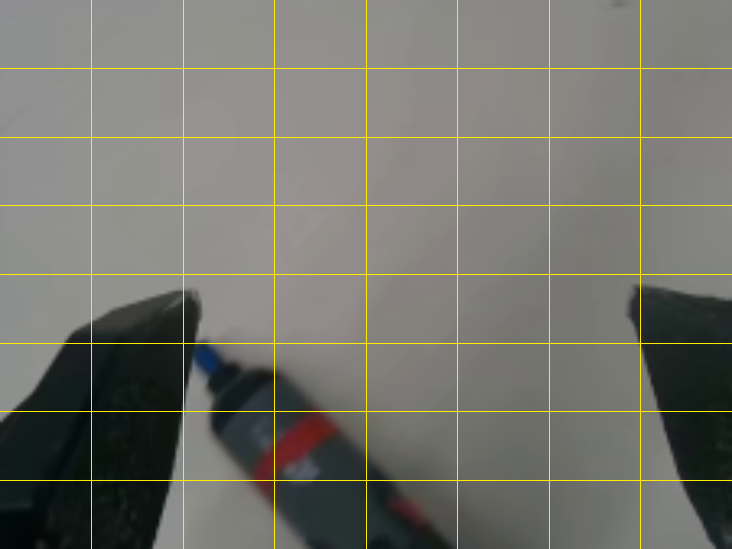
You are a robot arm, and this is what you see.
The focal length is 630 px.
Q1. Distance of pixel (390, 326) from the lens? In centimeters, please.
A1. 23.7

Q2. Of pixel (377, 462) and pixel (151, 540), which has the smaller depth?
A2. pixel (151, 540)

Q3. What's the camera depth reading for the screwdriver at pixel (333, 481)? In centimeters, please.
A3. 18.4

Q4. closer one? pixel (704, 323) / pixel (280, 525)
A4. pixel (704, 323)

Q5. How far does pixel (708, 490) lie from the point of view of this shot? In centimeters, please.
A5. 8.2

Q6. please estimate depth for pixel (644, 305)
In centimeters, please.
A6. 10.1

